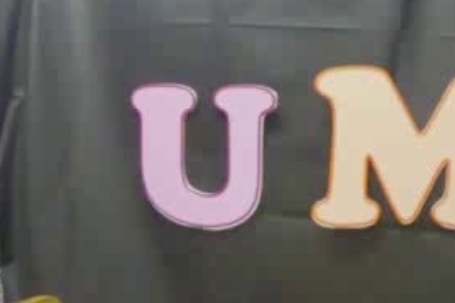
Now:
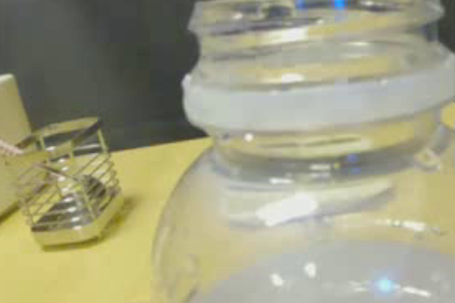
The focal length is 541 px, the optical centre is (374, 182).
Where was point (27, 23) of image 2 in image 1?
[106, 242]
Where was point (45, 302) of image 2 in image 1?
out of view
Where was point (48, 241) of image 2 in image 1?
out of view
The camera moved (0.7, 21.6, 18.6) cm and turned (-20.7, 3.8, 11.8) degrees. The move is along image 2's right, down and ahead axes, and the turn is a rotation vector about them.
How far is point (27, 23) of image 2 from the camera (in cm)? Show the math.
Match in image 1: (106, 242)
Lens distortion: too large to triangulate
Estimated depth ≈ 75.3 cm
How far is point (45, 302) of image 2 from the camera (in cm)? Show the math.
Match in image 1: out of view, so can't triangulate
Estimated depth ≈ 31.8 cm
